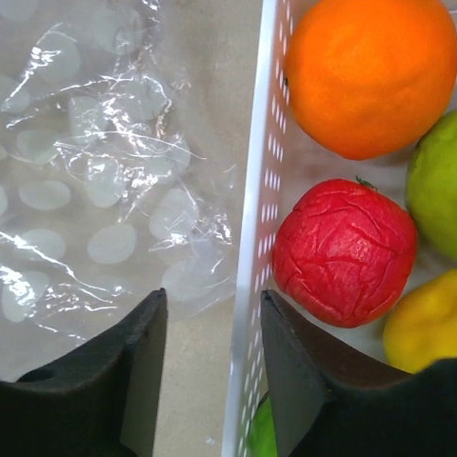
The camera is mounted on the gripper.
Question: Counting pixel columns from the left edge, does the wrinkled red fruit at pixel <344, 249> come after the middle column? Answer in JSON.
Answer: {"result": "yes"}

Question: Would a person facing the camera need to reach to their left to get the orange fruit at pixel <372, 49>? Answer in JSON.
Answer: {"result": "yes"}

